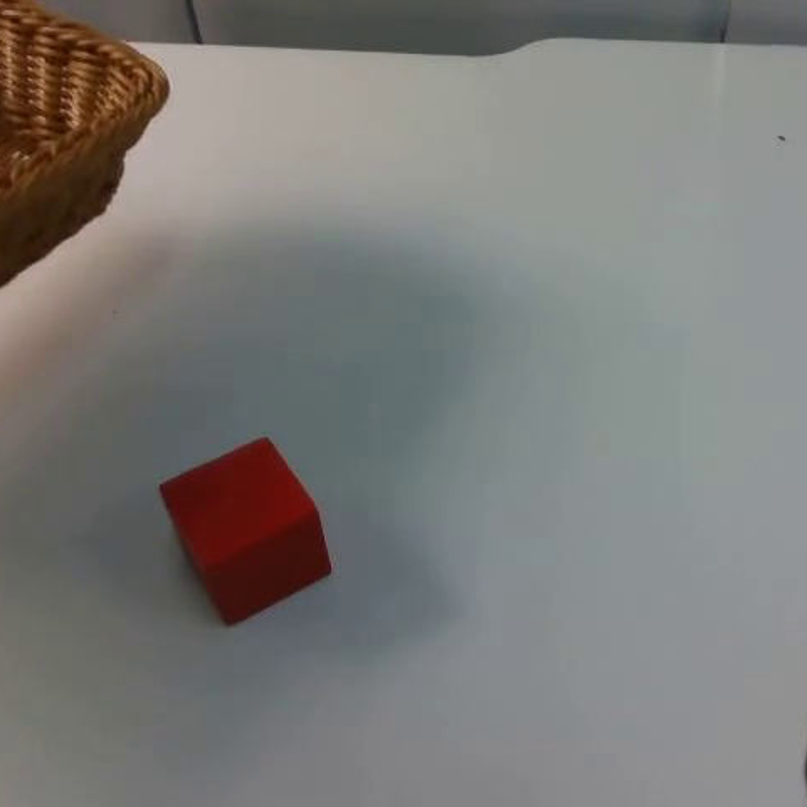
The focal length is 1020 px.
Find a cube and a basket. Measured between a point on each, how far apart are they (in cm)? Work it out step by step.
Cube: at (244, 528), depth: about 41.1 cm
Basket: at (32, 118), depth: about 48.0 cm
Difference across the image: about 21.7 cm
Depth difference = 48.0 - 41.1 = 6.9 cm
Total distance = sqrt(difference across the image^2 + depth difference^2) = sqrt(21.7^2 + 6.9^2) = 22.8 cm
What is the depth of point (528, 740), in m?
0.407
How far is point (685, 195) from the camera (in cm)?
63.7
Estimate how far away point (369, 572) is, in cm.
45.9
